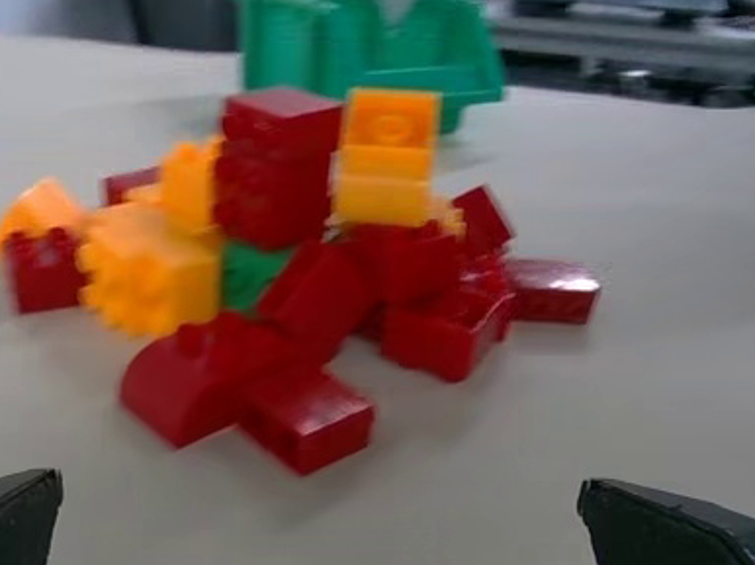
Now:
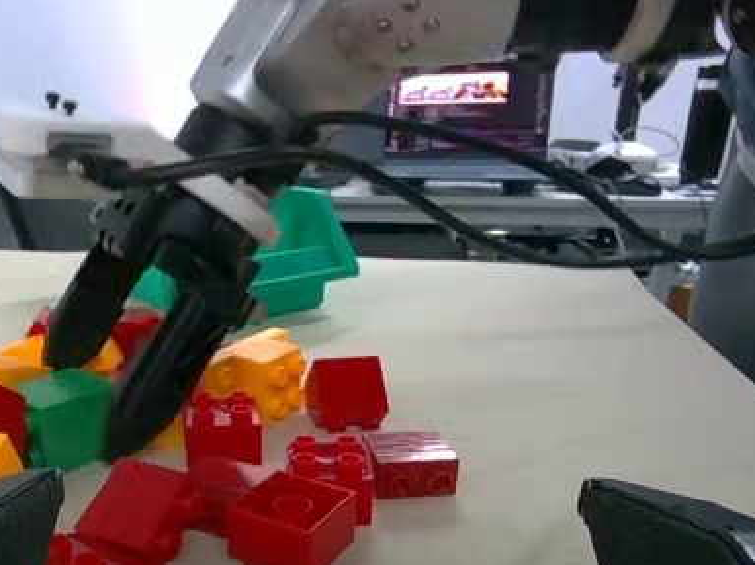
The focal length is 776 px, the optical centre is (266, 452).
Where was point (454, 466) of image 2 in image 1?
[593, 297]
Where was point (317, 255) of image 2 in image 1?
[463, 74]
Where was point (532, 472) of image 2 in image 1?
[668, 314]
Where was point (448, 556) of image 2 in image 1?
[581, 378]
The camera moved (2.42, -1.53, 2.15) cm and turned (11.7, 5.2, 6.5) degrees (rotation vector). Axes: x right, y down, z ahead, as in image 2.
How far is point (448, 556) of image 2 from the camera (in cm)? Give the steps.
Match in image 1: (581, 378)
Lens distortion: small
With the camera's turn undone = (581, 378) rotated by (-11.7, -5.2, -6.5) degrees = (500, 506)
Parallax in x = 500 - 448 = 52 px
Pixels from centre = 500 - 266 = 234 px
Depth = (focal length · move right - pixels from centre · move ahead) / parallax = (776 · 2.42 - 234 · 2.15) / 52 = (1877.92 - 503.1) / 52 = 1374.82 / 52 = 26.4 cm
